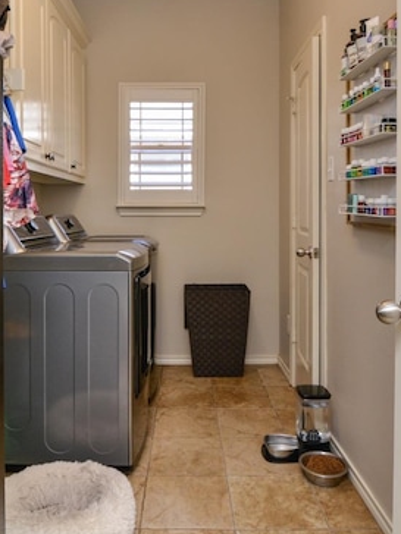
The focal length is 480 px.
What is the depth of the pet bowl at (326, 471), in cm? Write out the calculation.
Endpoints: (300, 468), (347, 468)
Physical size ≈ 20.2 cm
Size in pixels = 347 − 300 = 47 px
Depth = focal length × physical size ÷ size in pixels = 480 × 20.2 ÷ 47 = 206.3 cm
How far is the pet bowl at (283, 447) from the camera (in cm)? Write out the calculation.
Endpoints: (262, 445), (299, 445)
Physical size ≈ 17.4 cm
Size in pixels = 299 − 262 = 37 px
Depth = focal length × physical size ÷ size in pixels = 480 × 17.4 ÷ 37 = 225.7 cm
